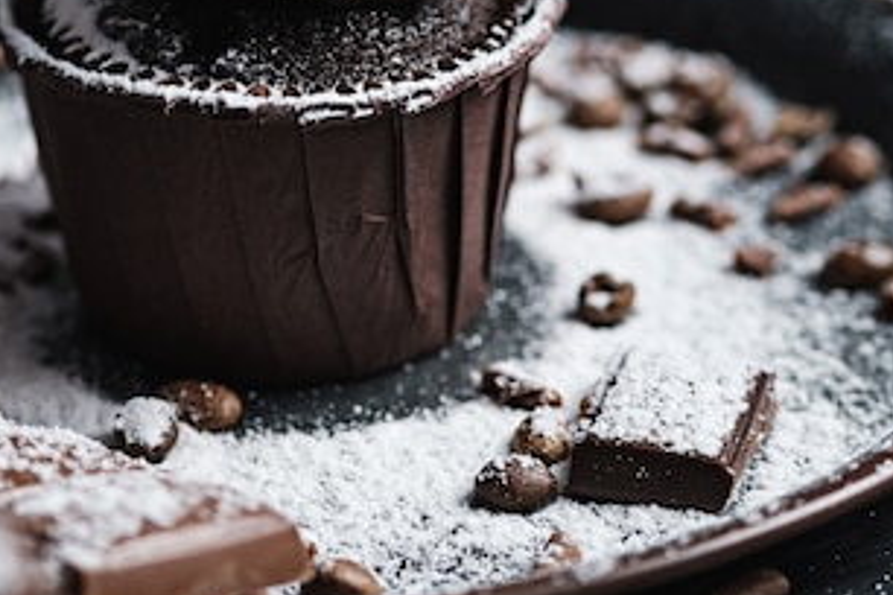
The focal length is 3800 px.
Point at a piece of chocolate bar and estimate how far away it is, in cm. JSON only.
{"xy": [115, 517], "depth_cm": 37.7}
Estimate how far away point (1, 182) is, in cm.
49.9
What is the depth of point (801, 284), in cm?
46.9
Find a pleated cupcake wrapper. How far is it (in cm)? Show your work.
Location: (278, 214)
Opposite edges: (56, 208), (500, 220)
Size in pixels = √((500 - 56)² + (220 - 208)²) = 444 px
Physical size ≈ 5.2 cm
Depth = focal length · physical size / size in pixels = 3800 · 5.2 / 444 = 44.5 cm
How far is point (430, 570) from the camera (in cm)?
40.9
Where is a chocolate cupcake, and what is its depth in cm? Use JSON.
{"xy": [290, 21], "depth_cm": 43.2}
